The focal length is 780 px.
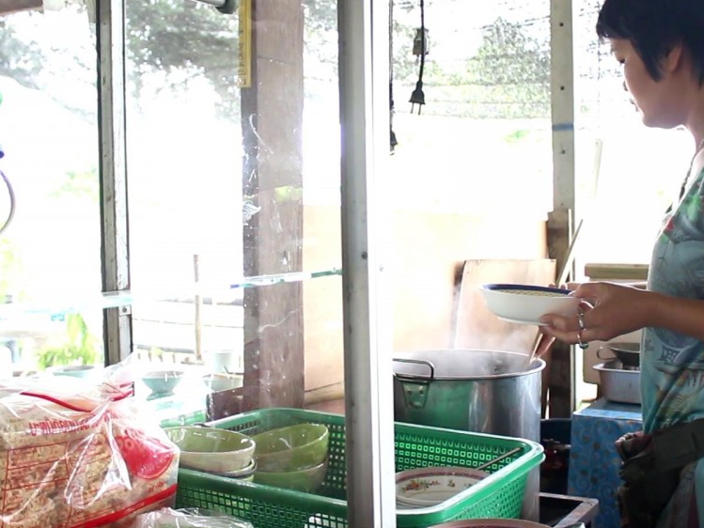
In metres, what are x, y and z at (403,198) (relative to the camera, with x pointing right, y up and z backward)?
(0.24, 0.30, -3.51)

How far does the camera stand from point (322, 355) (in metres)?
1.42

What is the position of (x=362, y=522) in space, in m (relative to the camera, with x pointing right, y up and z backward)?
(0.01, -0.35, -1.06)

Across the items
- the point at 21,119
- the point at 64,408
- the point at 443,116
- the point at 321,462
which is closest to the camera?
the point at 64,408

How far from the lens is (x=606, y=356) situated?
2.95 m

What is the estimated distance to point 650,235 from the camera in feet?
18.2

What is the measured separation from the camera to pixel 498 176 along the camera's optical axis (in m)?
4.41

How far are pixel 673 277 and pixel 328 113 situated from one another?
0.68 meters

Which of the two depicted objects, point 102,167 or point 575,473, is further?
point 575,473

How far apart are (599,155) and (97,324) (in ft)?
7.51

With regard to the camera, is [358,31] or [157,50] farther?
[157,50]

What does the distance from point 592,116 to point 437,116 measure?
33.1 inches

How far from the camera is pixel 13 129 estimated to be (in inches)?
79.2

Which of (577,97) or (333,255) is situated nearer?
(333,255)

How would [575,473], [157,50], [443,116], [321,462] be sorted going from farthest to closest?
[443,116]
[575,473]
[157,50]
[321,462]

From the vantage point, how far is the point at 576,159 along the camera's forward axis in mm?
2870

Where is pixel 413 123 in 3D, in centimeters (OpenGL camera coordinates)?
(34, 77, -423)

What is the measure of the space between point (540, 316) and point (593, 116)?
2.28m

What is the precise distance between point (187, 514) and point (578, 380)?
2.14 m

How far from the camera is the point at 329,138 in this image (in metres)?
1.19

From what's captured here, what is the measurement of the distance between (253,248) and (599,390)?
1.80 m

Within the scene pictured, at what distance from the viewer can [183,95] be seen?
172 centimetres

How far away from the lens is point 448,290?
9.88 ft
